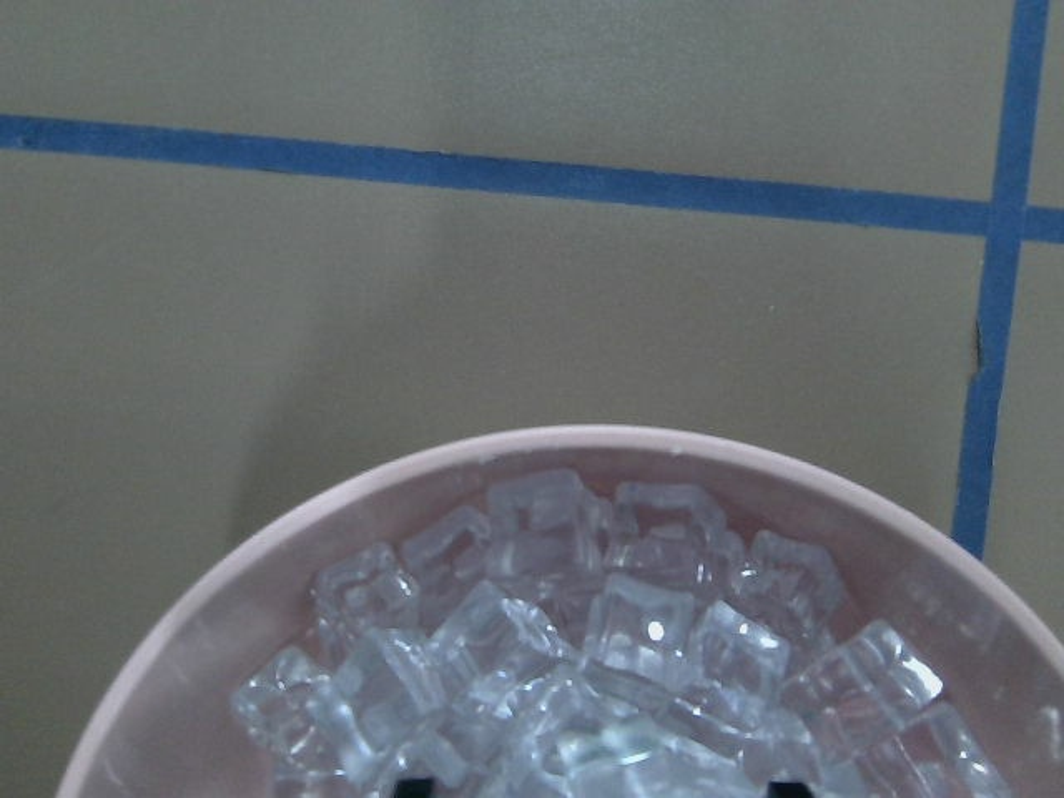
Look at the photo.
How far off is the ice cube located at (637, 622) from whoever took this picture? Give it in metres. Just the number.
0.171

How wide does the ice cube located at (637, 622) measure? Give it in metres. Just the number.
0.022

